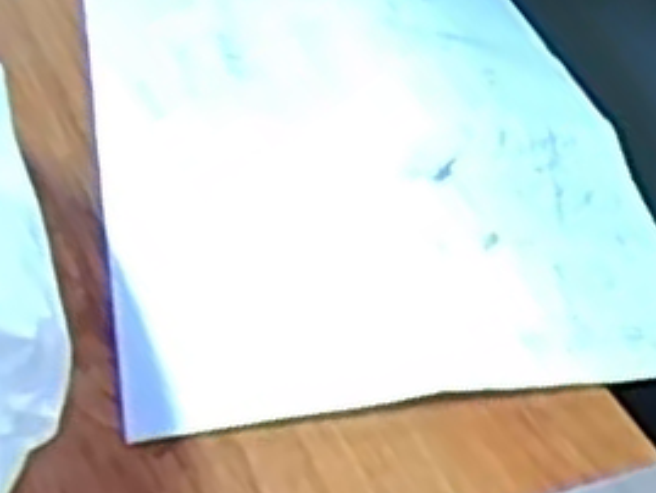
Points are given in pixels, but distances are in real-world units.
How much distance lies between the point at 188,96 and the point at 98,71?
0.124 ft

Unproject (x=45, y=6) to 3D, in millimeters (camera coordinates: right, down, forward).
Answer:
(-125, -106, 673)

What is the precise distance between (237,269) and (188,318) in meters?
0.026

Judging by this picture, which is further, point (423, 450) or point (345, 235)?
point (345, 235)

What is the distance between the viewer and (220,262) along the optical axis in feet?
1.839

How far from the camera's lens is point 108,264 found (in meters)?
0.557

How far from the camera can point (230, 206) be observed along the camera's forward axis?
0.574 metres

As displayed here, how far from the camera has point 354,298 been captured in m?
0.549

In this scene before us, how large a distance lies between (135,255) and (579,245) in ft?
0.535

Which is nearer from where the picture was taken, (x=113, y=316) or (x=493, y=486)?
(x=493, y=486)

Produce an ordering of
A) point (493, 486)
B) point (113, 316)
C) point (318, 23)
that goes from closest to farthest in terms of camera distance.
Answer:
point (493, 486)
point (113, 316)
point (318, 23)

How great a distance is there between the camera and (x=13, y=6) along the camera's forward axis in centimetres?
67.2

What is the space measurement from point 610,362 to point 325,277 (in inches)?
4.04

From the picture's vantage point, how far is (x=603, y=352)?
1.768 ft

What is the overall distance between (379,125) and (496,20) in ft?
0.393

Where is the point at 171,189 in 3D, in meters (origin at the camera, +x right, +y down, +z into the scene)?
(-0.058, -0.021, 0.577)

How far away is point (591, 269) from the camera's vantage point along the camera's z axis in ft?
1.858

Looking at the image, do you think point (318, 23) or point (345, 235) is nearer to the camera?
point (345, 235)

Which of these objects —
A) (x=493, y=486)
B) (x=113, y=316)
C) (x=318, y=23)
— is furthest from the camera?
(x=318, y=23)

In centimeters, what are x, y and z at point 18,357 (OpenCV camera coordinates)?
(-7.9, 2.8, 39.2)

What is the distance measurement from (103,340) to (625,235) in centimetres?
19.8

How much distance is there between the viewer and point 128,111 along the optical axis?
0.599 m

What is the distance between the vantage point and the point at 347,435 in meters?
0.503
